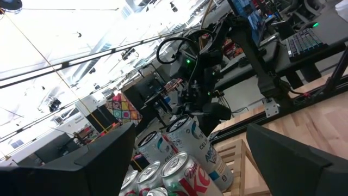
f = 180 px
1. Tell me if the surface at (140, 26) is beyond 2 m from the camera. Yes or no?
yes
2. Compare the cans @ (179, 158) with the surface at (212, 135): which one is closer to the camera? Reply in plain English.
The closer one is the cans @ (179, 158).
3. The surface at (108, 12) is how far from the camera? Round it. Reply in plain English.
It's about 4.0 m away.
4. Range to the surface at (58, 152)? Round it. Reply in plain English.
2.8 m, roughly.
5. From the camera, how far is the surface at (138, 188)? Round it. Reply in plain English.
The camera is 0.3 m from the surface at (138, 188).
6. what is distance of the surface at (334, 142) to the camera
Round it. Reply in plain English.
0.5 m or so.
7. What's the depth to the surface at (24, 54)? Round it. Reply in plain English.
Somewhere near 2.9 m.
8. What is the true 3D distance from the surface at (138, 188) to the cans @ (179, 158)? Round it. Reply in plain English.
Close to 0.1 m.
